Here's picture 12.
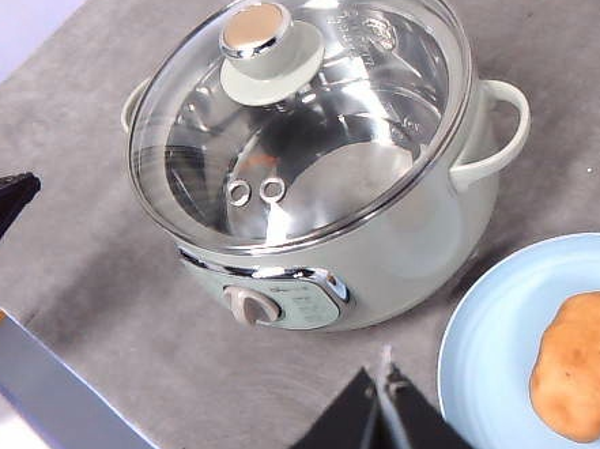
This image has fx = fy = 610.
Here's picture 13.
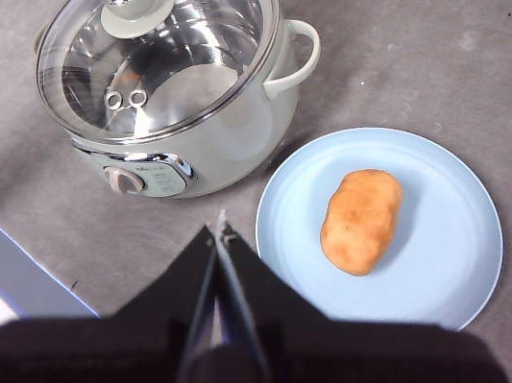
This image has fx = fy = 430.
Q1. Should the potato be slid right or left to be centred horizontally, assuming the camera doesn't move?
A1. left

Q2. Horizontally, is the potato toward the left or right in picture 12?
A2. right

